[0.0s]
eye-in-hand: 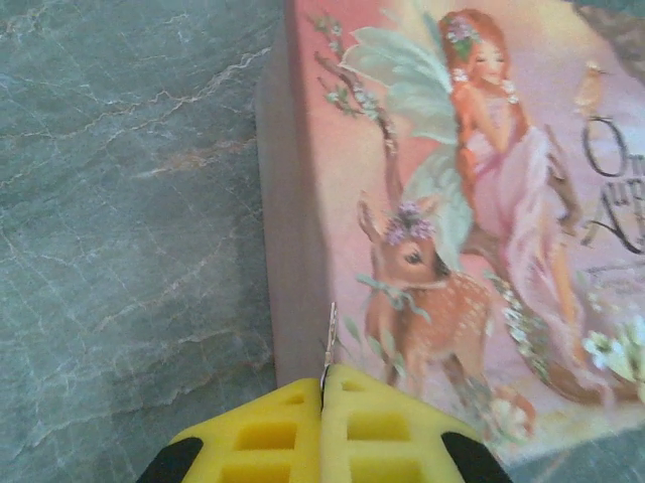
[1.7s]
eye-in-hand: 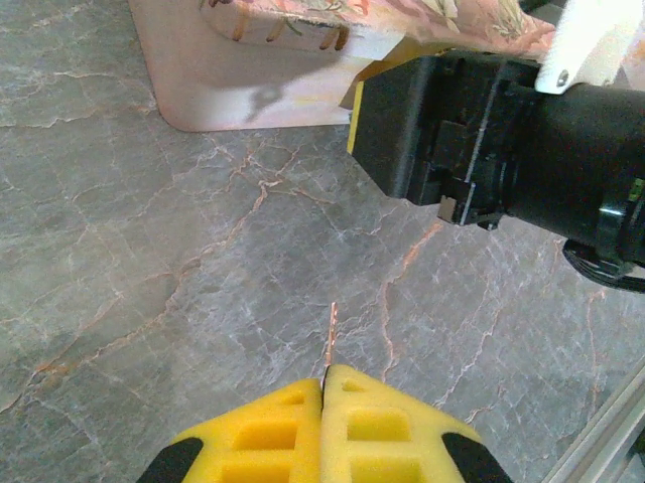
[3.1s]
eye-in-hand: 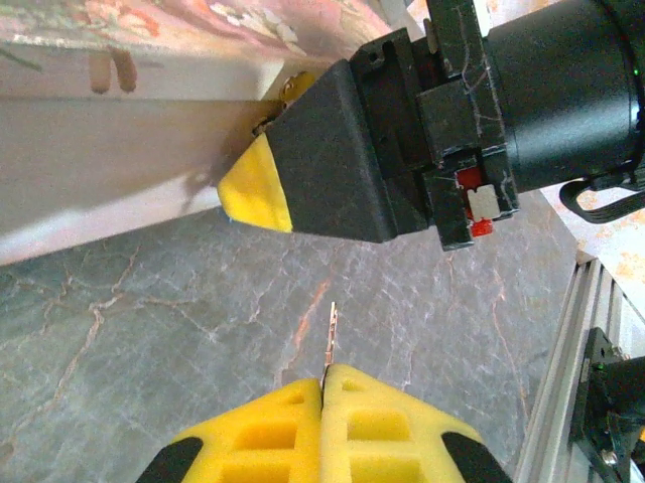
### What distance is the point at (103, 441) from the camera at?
15 centimetres

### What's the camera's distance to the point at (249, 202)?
15 centimetres

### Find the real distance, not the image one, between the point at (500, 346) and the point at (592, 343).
20 centimetres

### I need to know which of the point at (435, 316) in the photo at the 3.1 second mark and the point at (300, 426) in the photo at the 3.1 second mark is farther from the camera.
the point at (435, 316) in the photo at the 3.1 second mark

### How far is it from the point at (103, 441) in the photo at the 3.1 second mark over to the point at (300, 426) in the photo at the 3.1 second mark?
12 centimetres

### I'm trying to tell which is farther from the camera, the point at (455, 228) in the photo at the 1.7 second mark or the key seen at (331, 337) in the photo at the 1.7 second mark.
the point at (455, 228) in the photo at the 1.7 second mark

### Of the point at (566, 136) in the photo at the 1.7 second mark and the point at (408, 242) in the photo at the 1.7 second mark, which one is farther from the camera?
the point at (408, 242) in the photo at the 1.7 second mark

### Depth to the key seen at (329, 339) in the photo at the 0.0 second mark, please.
11 centimetres

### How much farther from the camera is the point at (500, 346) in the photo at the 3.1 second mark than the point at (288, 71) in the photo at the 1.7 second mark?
18 centimetres

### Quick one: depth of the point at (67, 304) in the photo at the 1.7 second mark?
15 centimetres

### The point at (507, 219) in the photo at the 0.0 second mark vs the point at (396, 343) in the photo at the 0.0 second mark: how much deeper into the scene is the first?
2 centimetres

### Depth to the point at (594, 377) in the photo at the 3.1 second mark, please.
41 centimetres

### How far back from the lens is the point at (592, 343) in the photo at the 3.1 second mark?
46 centimetres

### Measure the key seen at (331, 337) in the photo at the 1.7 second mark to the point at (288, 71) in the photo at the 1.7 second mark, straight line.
13 centimetres

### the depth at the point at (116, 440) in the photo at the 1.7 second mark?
15 centimetres

